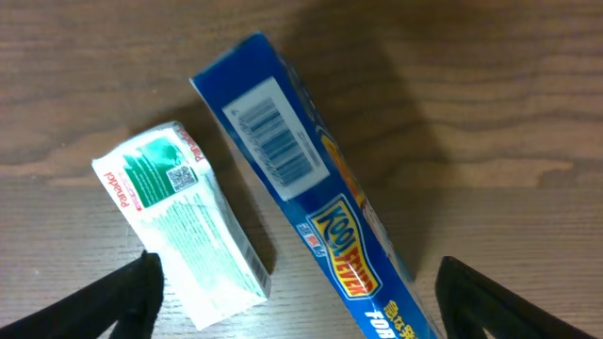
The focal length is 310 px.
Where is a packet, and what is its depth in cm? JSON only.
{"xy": [154, 172], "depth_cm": 17.4}
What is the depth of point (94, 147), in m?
0.19
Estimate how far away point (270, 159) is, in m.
0.09
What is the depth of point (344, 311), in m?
0.22
